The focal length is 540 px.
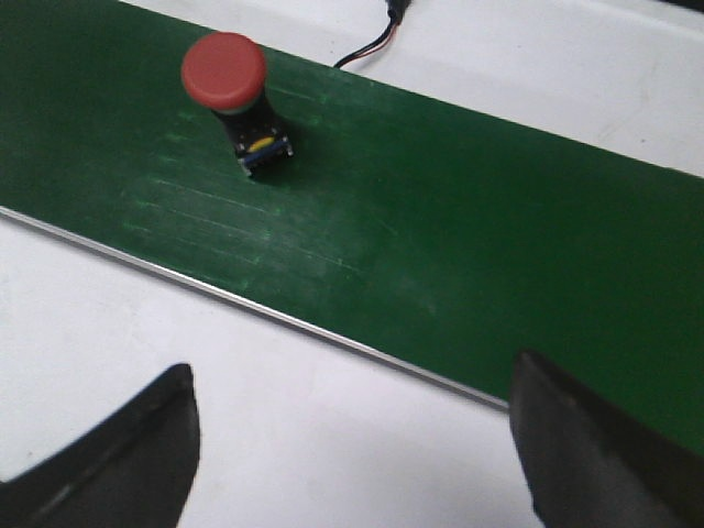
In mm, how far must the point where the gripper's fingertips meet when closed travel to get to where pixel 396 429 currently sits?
231

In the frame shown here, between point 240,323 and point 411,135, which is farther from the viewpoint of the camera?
point 240,323

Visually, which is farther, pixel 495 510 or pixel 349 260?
pixel 495 510

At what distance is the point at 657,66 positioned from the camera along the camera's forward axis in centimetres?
38.8

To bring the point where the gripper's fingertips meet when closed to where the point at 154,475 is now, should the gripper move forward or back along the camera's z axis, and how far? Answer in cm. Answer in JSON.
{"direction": "back", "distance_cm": 2.7}

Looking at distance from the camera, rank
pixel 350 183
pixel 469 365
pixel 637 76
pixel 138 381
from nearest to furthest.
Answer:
pixel 469 365 → pixel 350 183 → pixel 138 381 → pixel 637 76

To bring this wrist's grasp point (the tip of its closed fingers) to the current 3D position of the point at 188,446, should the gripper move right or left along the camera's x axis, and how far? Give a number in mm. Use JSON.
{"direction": "left", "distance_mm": 34}

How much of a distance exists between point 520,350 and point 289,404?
0.484 feet

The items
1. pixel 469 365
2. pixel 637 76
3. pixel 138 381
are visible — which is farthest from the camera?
pixel 637 76

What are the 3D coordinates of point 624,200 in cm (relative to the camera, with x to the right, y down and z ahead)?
(14.7, -2.7, 29.1)

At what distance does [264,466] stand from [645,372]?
0.717 feet

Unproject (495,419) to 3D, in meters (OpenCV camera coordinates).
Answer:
(0.089, 0.102, 0.331)

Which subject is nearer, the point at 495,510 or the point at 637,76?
the point at 495,510

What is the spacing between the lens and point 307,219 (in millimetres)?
299

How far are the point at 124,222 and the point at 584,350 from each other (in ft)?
0.83

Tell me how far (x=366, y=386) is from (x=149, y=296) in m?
0.16

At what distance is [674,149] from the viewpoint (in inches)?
14.55

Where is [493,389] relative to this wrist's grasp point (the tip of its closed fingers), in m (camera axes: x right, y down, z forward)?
(0.069, 0.037, 0.153)

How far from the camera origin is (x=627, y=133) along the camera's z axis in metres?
0.37

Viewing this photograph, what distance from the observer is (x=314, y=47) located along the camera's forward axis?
0.41 meters

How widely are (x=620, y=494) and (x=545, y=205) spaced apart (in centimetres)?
23.8

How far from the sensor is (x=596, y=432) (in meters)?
0.08

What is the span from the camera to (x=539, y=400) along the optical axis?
99 millimetres

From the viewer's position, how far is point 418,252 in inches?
11.42

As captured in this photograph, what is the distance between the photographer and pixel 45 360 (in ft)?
1.17

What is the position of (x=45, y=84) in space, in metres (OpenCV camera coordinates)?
(-0.185, -0.102, 0.334)

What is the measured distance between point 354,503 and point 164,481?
25.7 cm
